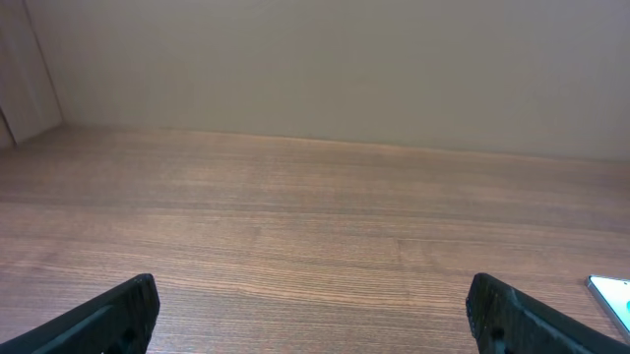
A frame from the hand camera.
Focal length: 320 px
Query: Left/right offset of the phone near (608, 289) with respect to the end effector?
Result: From here, 30.4 centimetres to the right.
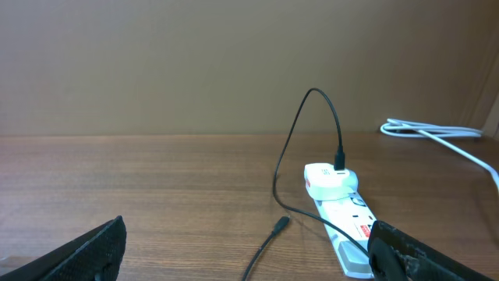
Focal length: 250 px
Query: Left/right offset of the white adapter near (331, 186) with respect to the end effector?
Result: From here, 11.2 centimetres to the right.
